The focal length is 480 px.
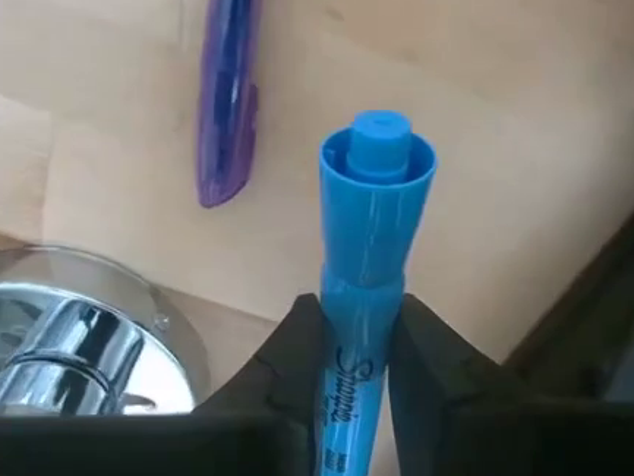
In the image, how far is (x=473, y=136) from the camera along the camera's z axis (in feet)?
0.421

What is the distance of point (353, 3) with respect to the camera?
0.111 metres

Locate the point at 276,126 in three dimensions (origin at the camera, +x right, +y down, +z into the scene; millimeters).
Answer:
(-11, -30, 127)

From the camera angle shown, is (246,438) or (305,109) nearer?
(246,438)

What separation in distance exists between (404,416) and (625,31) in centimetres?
10.4

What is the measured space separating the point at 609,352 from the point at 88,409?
15.5 centimetres

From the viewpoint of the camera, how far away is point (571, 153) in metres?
0.130

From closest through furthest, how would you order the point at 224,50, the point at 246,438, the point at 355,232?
the point at 246,438 → the point at 355,232 → the point at 224,50

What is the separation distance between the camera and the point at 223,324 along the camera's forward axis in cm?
16.5

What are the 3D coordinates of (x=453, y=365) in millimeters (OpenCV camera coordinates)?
(20, 19, 72)

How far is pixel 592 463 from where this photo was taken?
0.038 meters

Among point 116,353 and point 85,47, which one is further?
point 116,353

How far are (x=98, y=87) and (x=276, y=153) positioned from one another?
0.163 ft

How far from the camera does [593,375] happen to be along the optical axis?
135 mm

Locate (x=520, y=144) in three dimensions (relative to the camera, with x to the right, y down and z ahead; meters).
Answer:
(0.055, -0.025, 0.129)

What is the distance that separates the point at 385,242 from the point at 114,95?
0.087 m

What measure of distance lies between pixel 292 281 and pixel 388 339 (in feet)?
0.219

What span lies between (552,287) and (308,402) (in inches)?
4.73

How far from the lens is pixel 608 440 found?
3.7cm

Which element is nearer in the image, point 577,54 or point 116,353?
point 577,54

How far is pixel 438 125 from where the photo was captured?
0.415ft

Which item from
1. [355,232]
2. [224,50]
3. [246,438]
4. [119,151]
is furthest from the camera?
[119,151]

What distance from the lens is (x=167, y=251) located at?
149 millimetres
